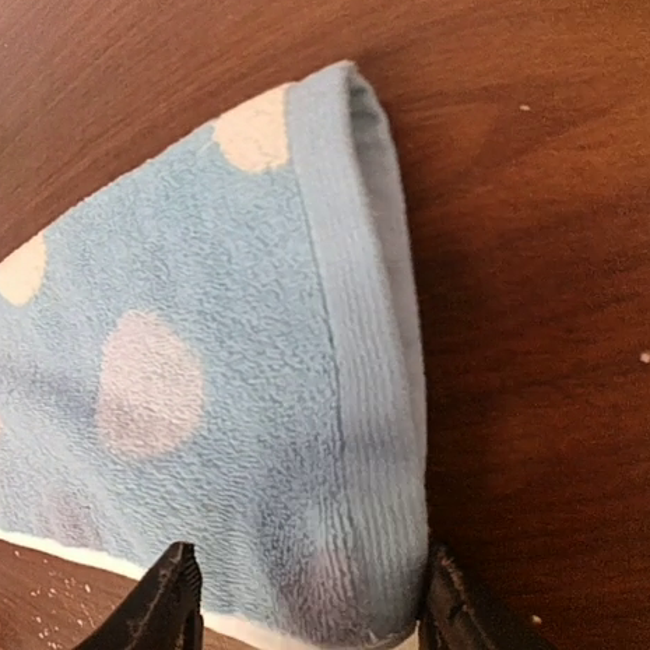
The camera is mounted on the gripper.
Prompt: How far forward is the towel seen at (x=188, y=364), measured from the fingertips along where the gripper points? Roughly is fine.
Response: 4 cm ahead.

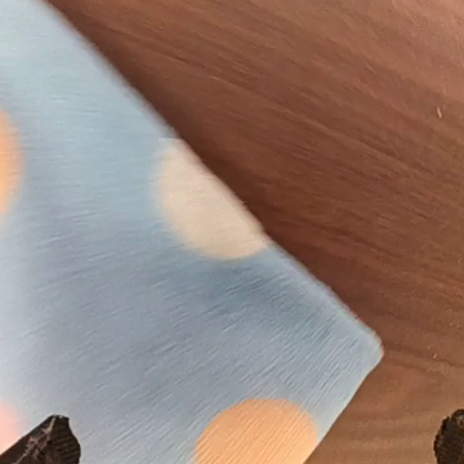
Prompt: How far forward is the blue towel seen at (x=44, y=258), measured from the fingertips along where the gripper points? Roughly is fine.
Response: 4 cm ahead.

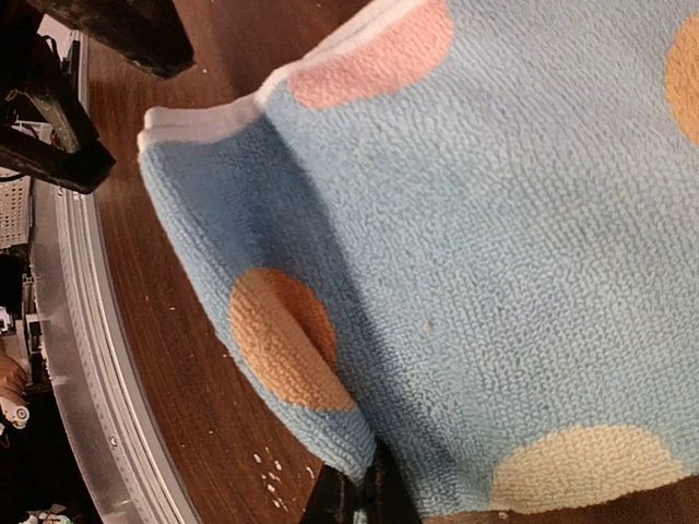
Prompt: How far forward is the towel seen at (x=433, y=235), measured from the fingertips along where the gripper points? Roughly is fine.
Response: 1 cm ahead.

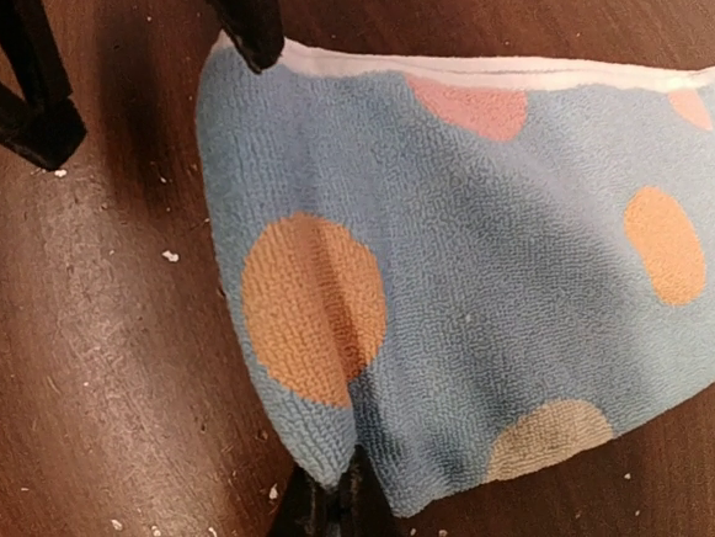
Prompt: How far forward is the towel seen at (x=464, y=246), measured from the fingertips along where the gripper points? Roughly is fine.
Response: 4 cm ahead.

